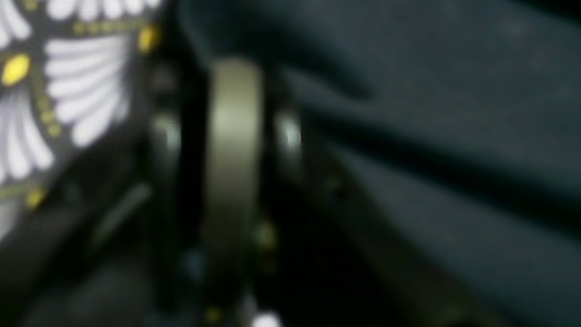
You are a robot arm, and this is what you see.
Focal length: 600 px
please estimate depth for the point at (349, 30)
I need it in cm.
12.8 cm.
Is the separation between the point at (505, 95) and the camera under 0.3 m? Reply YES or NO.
YES.
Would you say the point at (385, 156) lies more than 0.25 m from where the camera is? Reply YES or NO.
NO.
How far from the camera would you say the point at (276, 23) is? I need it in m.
0.122 m.
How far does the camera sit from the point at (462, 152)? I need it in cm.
12.7 cm.
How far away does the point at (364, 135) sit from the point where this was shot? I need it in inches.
4.8 in.
